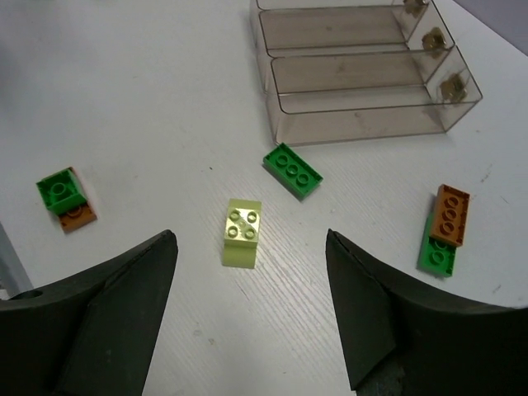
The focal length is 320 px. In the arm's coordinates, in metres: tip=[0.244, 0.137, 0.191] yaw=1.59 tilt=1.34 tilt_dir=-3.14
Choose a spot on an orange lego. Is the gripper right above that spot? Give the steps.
Orange lego: at (451, 205)
Spot straight below the gripper: (240, 300)
Error right in the image ≈ 0.222 m
Error up in the image ≈ 0.099 m
Image right, in the arm's axes = (cos(yaw), sin(yaw)) = (cos(1.59), sin(1.59)) = (-0.019, 1.000)
Image up, in the arm's axes = (-sin(yaw), cos(yaw)) = (-1.000, -0.019)
Move = error right × image right + error up × image up = 0.222 × (-0.019, 1.000) + 0.099 × (-1.000, -0.019) = (-0.103, 0.220) m
Target = tip + move = (0.244, 0.137) + (-0.103, 0.220) = (0.141, 0.357) m
Length of the move = √((-0.103)² + 0.220²) = 0.243 m
Lined up (within 0.02 m)? 0.243 ≥ 0.02, so no
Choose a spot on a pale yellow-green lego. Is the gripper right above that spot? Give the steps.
Pale yellow-green lego: at (242, 223)
Spot straight below the gripper: (240, 300)
Error right in the image ≈ -0.002 m
Error up in the image ≈ 0.063 m
Image right, in the arm's axes = (cos(yaw), sin(yaw)) = (cos(1.59), sin(1.59)) = (-0.019, 1.000)
Image up, in the arm's axes = (-sin(yaw), cos(yaw)) = (-1.000, -0.019)
Move = error right × image right + error up × image up = -0.002 × (-0.019, 1.000) + 0.063 × (-1.000, -0.019) = (-0.063, -0.003) m
Target = tip + move = (0.244, 0.137) + (-0.063, -0.003) = (0.181, 0.134) m
Length of the move = √((-0.063)² + (-0.003)²) = 0.063 m
Lined up (within 0.02 m)? 0.063 ≥ 0.02, so no
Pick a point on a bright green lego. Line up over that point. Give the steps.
Bright green lego: at (437, 255)
Spot straight below the gripper: (240, 300)
Error right in the image ≈ 0.205 m
Error up in the image ≈ 0.048 m
Image right, in the arm's axes = (cos(yaw), sin(yaw)) = (cos(1.59), sin(1.59)) = (-0.019, 1.000)
Image up, in the arm's axes = (-sin(yaw), cos(yaw)) = (-1.000, -0.019)
Move = error right × image right + error up × image up = 0.205 × (-0.019, 1.000) + 0.048 × (-1.000, -0.019) = (-0.052, 0.204) m
Target = tip + move = (0.244, 0.137) + (-0.052, 0.204) = (0.192, 0.341) m
Length of the move = √((-0.052)² + 0.204²) = 0.211 m
Lined up to begin with (within 0.02 m)? 0.211 ≥ 0.02, so no
